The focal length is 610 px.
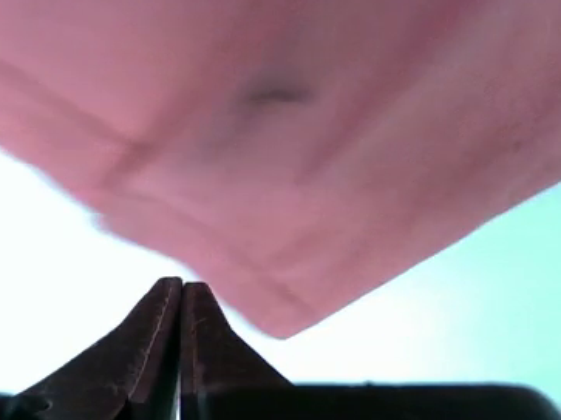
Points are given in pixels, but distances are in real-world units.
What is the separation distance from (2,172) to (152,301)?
0.099 m

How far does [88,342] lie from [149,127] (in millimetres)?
146

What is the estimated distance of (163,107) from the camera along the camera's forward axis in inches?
6.36

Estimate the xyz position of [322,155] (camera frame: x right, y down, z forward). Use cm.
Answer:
(1.1, -1.5, 16.9)

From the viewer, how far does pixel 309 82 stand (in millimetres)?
152

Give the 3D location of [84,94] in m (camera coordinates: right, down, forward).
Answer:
(-0.054, -0.032, 0.162)

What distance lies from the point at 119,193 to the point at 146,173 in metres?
0.015

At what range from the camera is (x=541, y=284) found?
20.4cm

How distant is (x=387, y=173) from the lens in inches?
6.76

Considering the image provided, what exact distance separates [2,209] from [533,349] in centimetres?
20.1

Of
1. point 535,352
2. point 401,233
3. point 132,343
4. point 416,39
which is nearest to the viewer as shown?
point 132,343

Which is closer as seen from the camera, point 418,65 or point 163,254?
point 418,65

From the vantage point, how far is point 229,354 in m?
0.095

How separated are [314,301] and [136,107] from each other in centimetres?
10.0

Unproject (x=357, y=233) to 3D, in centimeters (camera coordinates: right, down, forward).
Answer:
(2.3, 0.7, 19.1)

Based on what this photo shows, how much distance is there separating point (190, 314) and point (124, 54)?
7.3 cm

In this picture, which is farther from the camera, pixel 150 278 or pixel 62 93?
pixel 150 278

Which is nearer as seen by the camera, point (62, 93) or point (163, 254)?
point (62, 93)

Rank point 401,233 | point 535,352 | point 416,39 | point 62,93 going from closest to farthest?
1. point 416,39
2. point 62,93
3. point 401,233
4. point 535,352

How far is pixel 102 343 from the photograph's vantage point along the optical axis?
98mm

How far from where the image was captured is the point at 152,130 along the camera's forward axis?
16.8 cm

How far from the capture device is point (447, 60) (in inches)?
5.69

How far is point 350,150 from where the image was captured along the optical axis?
0.167 metres
